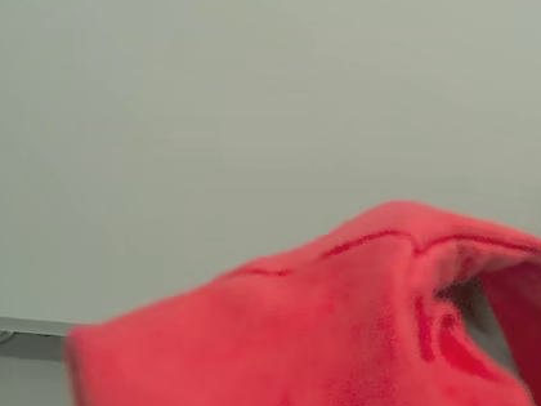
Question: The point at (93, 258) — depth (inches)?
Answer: Approx. 29.8 inches.

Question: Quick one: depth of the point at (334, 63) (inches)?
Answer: Approx. 24.2 inches.

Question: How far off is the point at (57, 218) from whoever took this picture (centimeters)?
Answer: Approx. 73.6 centimeters.

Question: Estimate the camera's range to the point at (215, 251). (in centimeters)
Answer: Approx. 73.2 centimeters.

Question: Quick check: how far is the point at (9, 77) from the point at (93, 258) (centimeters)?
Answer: Approx. 21.3 centimeters.

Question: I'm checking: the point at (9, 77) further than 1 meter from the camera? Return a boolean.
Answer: False

